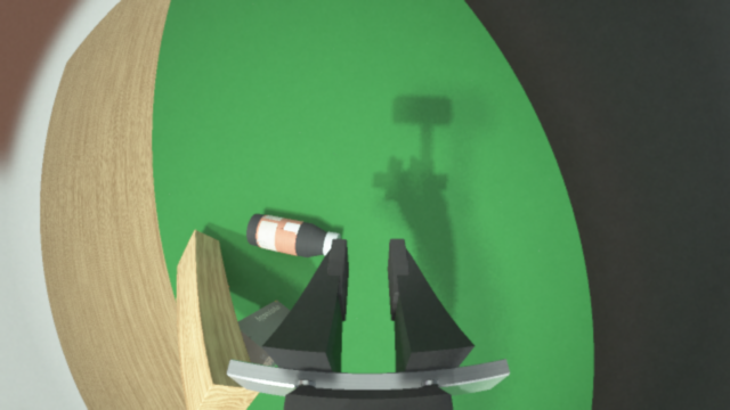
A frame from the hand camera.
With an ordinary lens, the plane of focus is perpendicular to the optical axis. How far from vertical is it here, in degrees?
82
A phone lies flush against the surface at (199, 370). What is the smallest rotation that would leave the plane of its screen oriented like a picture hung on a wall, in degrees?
49
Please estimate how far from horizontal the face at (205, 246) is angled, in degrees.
90
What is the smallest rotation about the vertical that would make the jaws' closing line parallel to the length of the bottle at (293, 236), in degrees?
9
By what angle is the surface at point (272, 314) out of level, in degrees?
90
